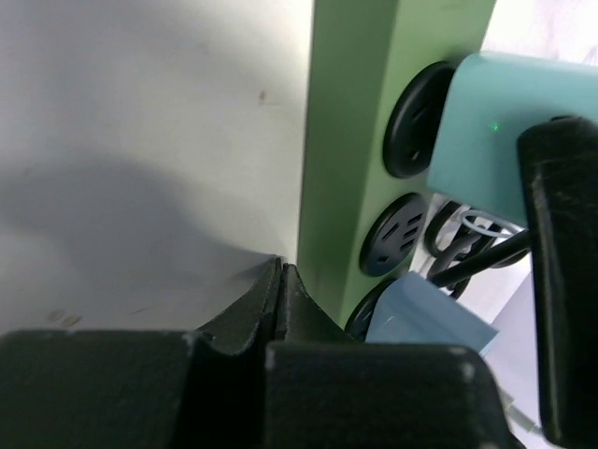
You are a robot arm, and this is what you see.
Input: I'm trying to tell which is farther from the camera, pixel (33, 215) or pixel (229, 125).
Options: pixel (229, 125) | pixel (33, 215)
Output: pixel (229, 125)
Input: camera to pixel (358, 273) distance pls
Options: 14.0 centimeters | 8.8 centimeters
Output: 14.0 centimeters
Input: Distance from pixel (229, 125) to pixel (165, 65)?
Options: 4.2 centimeters | 7.3 centimeters | 2.4 centimeters
Output: 2.4 centimeters
Input: which is deeper pixel (94, 56) or pixel (397, 69)
Options: pixel (397, 69) | pixel (94, 56)
Output: pixel (397, 69)
Input: Could you estimate how far pixel (165, 65) is from the camera?
Options: 8.5 centimeters | 4.7 centimeters
Output: 8.5 centimeters
Input: How far is pixel (476, 154) from me, looking through this camera?
Options: 10.1 centimeters | 3.9 centimeters | 16.2 centimeters | 6.3 centimeters
Output: 10.1 centimeters
